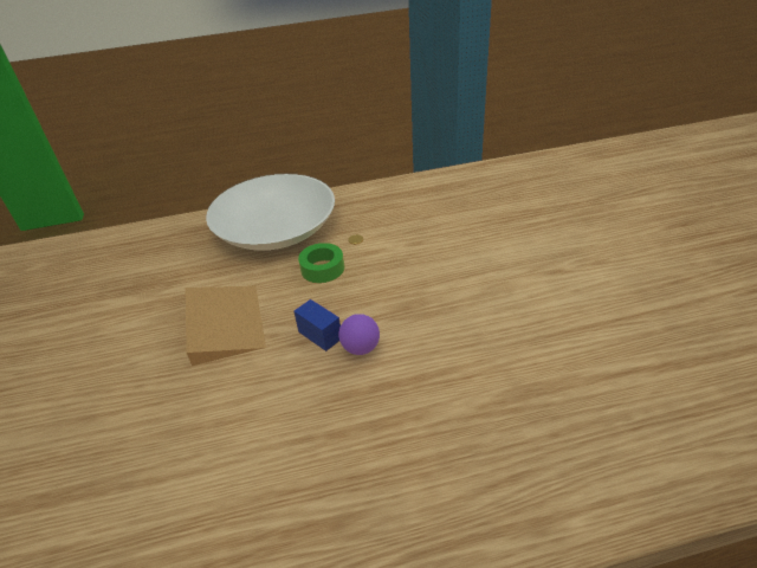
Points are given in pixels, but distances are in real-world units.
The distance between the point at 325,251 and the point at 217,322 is 153 mm.
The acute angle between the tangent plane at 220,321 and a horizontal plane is 15 deg.
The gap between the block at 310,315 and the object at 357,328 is 4 mm.
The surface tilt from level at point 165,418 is 0 deg.
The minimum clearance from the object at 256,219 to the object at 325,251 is 12 mm.
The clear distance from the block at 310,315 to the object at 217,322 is 35 mm.
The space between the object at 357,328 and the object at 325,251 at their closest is 93 mm.
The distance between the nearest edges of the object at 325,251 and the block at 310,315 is 61 mm.
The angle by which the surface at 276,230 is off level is 0 deg.
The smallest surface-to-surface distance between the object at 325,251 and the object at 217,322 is 54 mm.
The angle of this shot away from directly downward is 50 deg.
